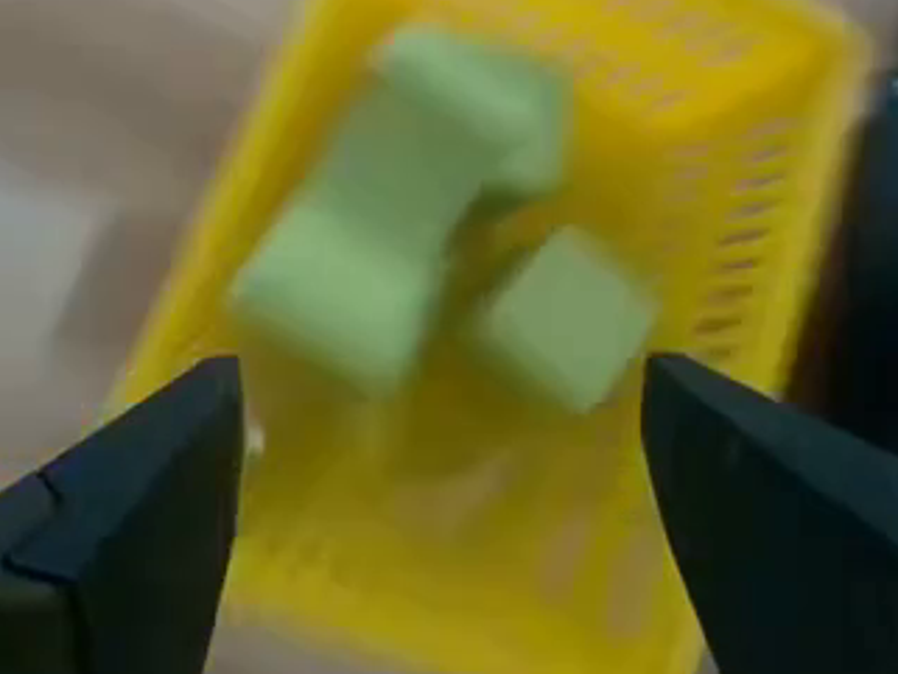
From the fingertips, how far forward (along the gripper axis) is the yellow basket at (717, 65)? around 0.119 m
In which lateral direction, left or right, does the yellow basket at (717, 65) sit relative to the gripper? right
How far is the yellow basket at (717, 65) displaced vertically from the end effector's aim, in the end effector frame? up by 0.018 m
